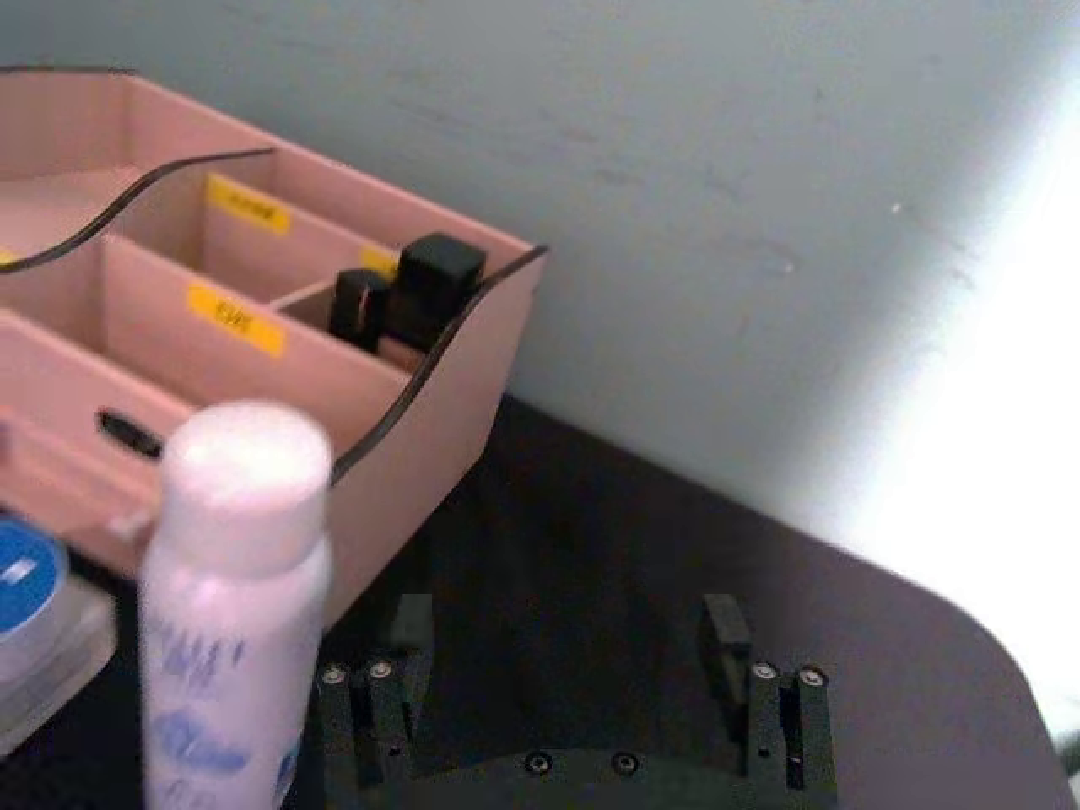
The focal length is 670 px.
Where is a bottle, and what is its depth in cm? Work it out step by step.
Location: (228, 626)
Edges: (139, 604), (324, 604)
Size in pixels = 324 - 139 = 185 px
Physical size ≈ 4.2 cm
Depth = focal length · physical size / size in pixels = 670 · 4.2 / 185 = 15.2 cm
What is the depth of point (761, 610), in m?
0.374
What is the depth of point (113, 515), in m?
0.280
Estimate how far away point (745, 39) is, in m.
0.355
